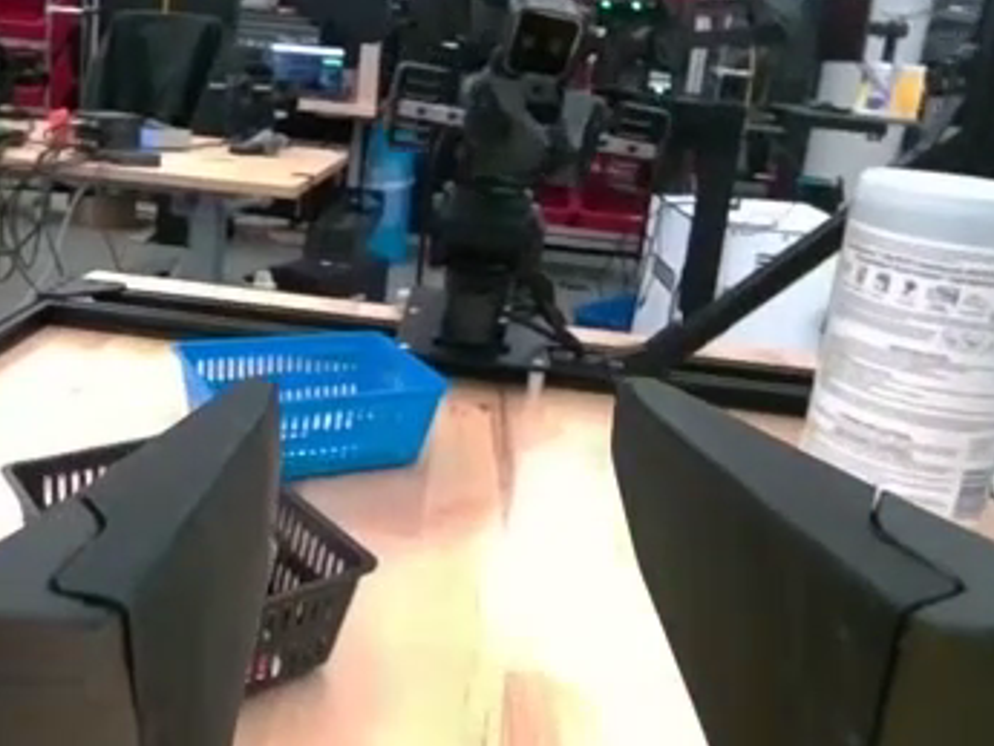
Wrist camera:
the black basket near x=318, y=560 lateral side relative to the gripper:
left
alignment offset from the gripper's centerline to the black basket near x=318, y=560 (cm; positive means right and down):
(-3.3, 20.5)
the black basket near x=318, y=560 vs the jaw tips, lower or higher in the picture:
lower
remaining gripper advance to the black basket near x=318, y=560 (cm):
24.3
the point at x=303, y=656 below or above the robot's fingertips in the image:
below
